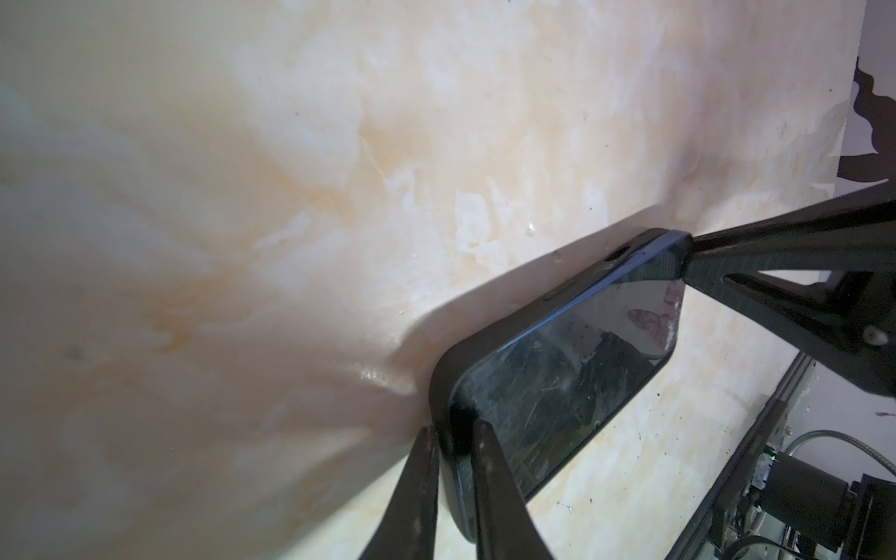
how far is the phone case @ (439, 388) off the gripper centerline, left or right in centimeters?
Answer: 0.3 cm left
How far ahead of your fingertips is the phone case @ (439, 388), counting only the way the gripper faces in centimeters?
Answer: 0.7 cm
